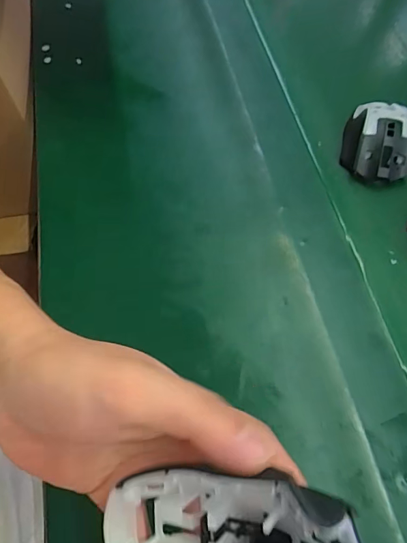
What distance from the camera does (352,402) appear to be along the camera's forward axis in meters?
0.32

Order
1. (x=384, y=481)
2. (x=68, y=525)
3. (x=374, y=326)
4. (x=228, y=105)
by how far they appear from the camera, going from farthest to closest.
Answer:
1. (x=228, y=105)
2. (x=68, y=525)
3. (x=374, y=326)
4. (x=384, y=481)

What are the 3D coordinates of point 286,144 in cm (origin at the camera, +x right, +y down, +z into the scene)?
(9.2, -13.9, 44.9)

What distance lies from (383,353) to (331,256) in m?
0.10

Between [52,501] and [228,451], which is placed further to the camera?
[52,501]

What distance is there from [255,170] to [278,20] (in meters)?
0.29

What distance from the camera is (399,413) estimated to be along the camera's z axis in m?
0.32

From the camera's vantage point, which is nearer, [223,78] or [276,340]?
[276,340]

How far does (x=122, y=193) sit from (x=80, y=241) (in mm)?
75

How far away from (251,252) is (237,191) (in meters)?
0.07

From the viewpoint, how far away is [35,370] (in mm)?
181

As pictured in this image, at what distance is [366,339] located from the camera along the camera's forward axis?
351 mm

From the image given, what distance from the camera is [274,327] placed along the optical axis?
356 millimetres

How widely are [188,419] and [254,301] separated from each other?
21.1 centimetres

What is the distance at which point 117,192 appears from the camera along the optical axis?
1.507 feet

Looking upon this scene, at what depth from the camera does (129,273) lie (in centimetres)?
39.7

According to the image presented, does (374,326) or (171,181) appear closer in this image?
(374,326)

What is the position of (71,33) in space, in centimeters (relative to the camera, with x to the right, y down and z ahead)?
(-18.5, -33.4, 57.2)

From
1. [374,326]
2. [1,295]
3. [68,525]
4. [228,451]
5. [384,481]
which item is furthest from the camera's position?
[68,525]

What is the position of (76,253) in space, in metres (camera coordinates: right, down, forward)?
(-0.130, -0.019, 0.418)

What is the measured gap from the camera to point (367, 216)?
41.4 cm

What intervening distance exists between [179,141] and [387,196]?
23.3 cm

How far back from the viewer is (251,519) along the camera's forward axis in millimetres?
189
